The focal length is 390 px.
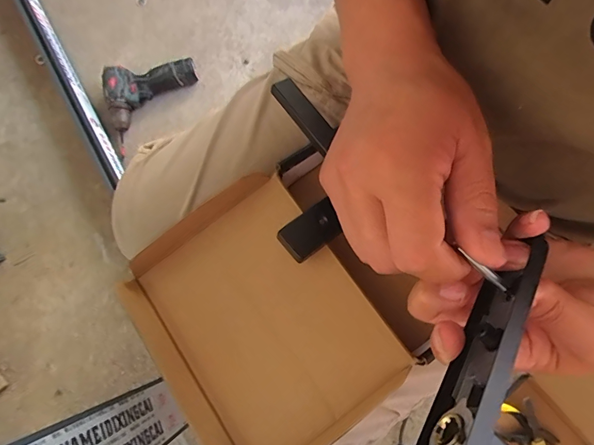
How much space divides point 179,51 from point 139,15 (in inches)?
6.26

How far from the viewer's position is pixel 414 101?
0.194 meters

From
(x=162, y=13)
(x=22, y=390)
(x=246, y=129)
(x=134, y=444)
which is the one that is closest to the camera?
(x=246, y=129)

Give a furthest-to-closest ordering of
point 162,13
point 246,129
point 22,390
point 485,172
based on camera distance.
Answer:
point 162,13, point 22,390, point 246,129, point 485,172

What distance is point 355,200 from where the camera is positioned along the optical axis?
20.7 cm

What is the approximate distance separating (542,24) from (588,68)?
4.0cm

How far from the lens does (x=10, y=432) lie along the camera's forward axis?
2.925 feet

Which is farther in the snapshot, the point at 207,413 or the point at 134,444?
the point at 134,444

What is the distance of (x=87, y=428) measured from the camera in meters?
0.389

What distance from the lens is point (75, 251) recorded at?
0.915 metres

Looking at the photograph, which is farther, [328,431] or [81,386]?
[81,386]

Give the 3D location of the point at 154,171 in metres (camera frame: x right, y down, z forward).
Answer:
(-0.124, -0.045, 0.361)

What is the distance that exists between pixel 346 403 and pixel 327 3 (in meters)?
0.980

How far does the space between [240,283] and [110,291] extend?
0.689 meters

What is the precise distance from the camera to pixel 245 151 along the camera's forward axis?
0.347 meters

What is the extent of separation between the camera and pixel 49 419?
35.94 inches

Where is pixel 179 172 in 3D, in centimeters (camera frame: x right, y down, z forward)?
(-9.9, -4.3, 34.7)

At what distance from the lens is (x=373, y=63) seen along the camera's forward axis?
0.761ft

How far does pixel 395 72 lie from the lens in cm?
21.3

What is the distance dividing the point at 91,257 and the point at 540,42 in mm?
945

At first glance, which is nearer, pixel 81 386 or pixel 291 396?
pixel 291 396

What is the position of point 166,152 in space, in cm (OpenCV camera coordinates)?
(-11.6, -6.3, 36.9)

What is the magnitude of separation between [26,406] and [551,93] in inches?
42.42
